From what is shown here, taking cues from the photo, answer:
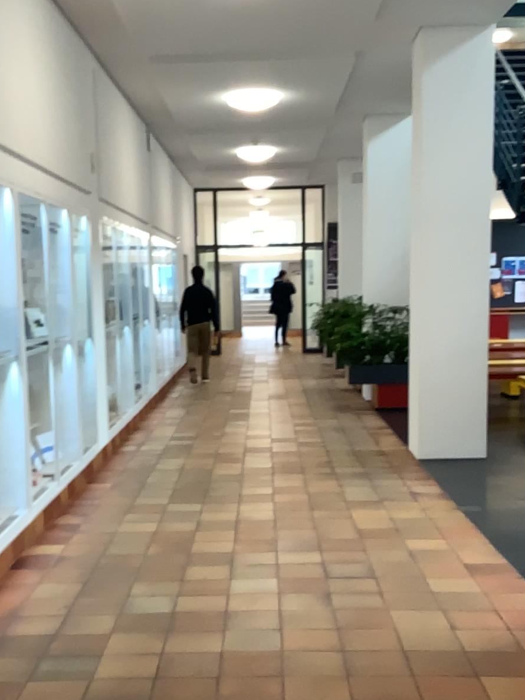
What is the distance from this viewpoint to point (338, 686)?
3.52 meters

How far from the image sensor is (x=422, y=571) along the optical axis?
4851 millimetres

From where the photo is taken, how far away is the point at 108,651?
3.88 meters

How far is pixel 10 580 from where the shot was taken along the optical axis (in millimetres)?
4796

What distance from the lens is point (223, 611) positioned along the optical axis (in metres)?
4.32

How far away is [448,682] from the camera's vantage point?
3549 mm
